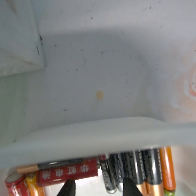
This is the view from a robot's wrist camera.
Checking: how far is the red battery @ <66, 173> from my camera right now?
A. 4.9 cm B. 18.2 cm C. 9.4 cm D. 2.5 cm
C

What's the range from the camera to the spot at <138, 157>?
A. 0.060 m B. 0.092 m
B

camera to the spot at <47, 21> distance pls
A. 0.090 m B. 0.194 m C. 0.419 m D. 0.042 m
A

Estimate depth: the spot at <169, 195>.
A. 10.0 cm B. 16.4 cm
A

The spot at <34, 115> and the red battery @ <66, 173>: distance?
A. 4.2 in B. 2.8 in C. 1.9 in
C

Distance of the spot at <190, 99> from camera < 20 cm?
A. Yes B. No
A

